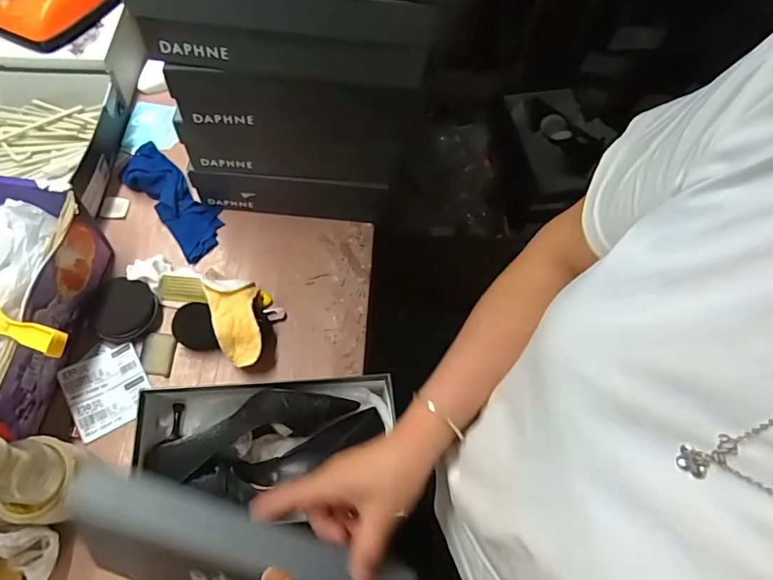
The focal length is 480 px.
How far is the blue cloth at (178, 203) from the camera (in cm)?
78.0
